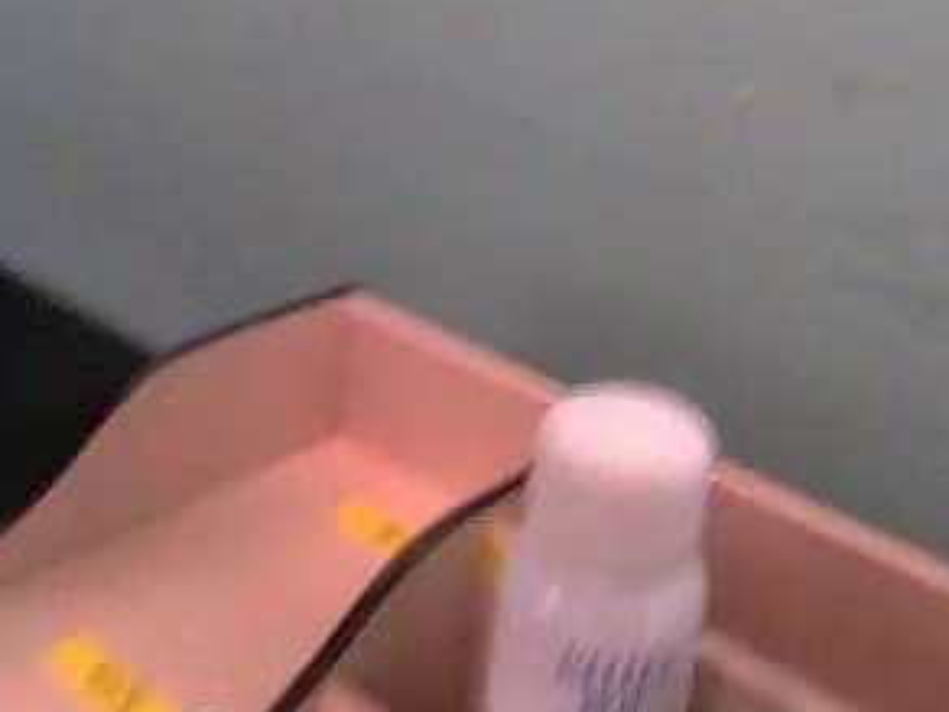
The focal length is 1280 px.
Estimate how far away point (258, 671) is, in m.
0.341
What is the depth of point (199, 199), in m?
0.621
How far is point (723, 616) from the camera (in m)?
0.357
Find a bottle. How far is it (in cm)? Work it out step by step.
Pixel: (606, 580)
Endpoints: (495, 604), (697, 635)
Size in pixels = sqrt((697 - 495)^2 + (635 - 604)^2) = 204 px
Real size ≈ 4.2 cm
Depth = focal length * real size / size in pixels = 1280 * 4.2 / 204 = 26.4 cm
